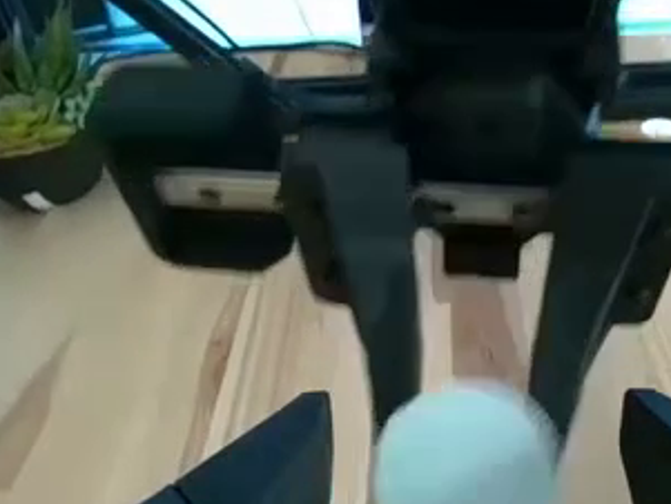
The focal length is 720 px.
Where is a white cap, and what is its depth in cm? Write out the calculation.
Position in the image: (460, 476)
Opposite edges: (375, 476), (556, 476)
Apparent span = 556 - 375 = 181 px
True span: about 2.5 cm
Distance = focal length * true span / apparent span = 720 * 2.5 / 181 = 9.9 cm
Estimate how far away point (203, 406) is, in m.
0.398
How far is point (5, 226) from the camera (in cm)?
53.8
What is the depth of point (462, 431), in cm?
10.0
